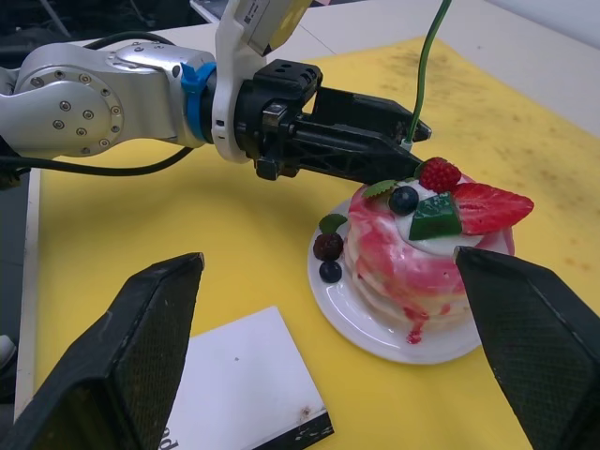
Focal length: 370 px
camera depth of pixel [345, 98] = 23.3 cm
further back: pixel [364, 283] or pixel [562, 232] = Pixel [562, 232]
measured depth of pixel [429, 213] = 17.1 cm
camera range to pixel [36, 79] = 19.2 cm
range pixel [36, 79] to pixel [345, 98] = 17.4 cm
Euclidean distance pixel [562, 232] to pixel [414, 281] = 18.2 cm
